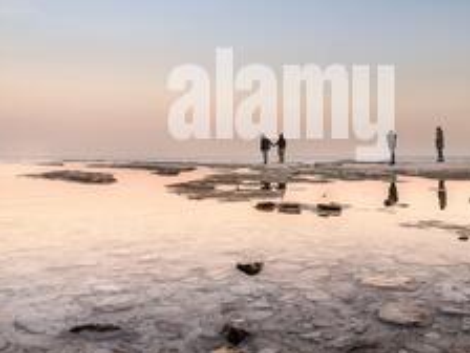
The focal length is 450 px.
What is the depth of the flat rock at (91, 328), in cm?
349.0
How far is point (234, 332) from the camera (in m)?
3.311
